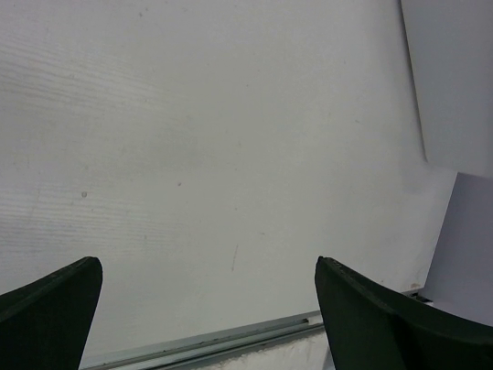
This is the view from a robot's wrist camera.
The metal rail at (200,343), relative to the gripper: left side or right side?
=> left
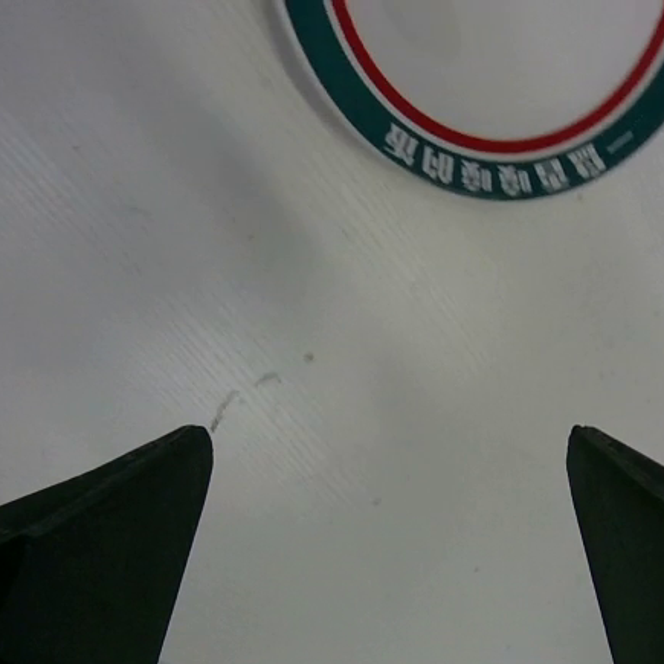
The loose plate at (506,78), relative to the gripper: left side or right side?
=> right
